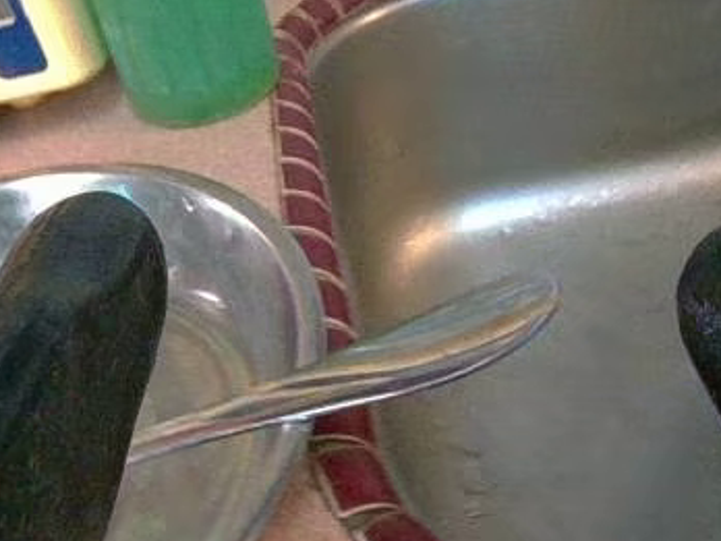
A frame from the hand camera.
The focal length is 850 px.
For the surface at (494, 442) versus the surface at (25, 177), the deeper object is the surface at (494, 442).
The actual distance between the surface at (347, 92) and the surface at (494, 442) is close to 17 cm.
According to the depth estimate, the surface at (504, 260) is 44 cm from the camera.
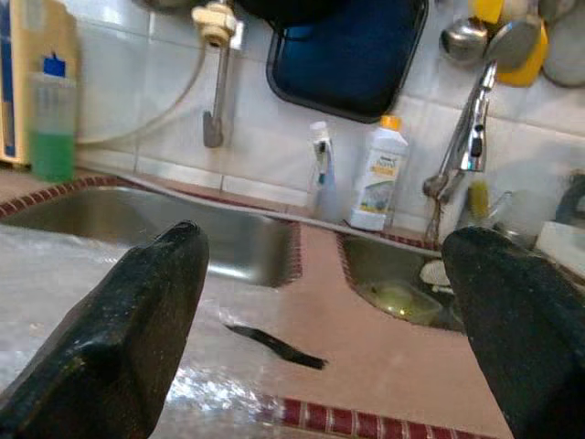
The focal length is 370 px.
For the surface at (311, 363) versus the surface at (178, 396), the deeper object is the surface at (311, 363).
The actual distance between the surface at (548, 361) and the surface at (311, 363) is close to 28 cm.
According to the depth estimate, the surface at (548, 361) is 6 cm from the camera.
